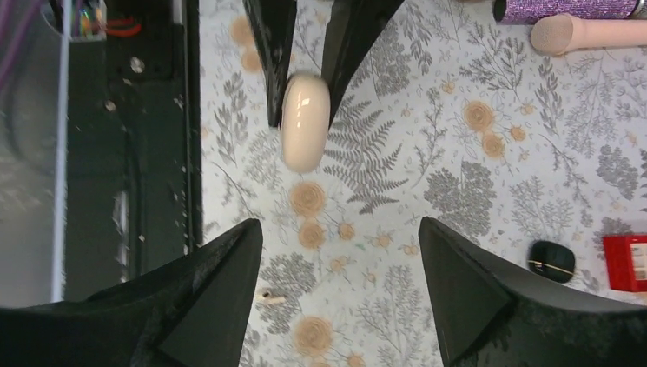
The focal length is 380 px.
Prompt: How far back from the lens is the whitish earbud at (271, 297)?
Response: 403 millimetres

Prompt: How far back from the lens is the closed black case at (551, 260)?
Response: 413 millimetres

Prompt: Looking at this photo, what's the depth of pixel (391, 171)?
Response: 438 millimetres

Prompt: Compute the depth of pixel (15, 148) in camera coordinates.
Response: 405 millimetres

Prompt: What is the true 3D distance from the whitish earbud at (271, 297) to the closed black case at (551, 260)?
Response: 316 millimetres

Prompt: Let me know the depth of pixel (87, 129).
Response: 413 millimetres

Prompt: camera to pixel (272, 174) distance pls
Response: 426 millimetres

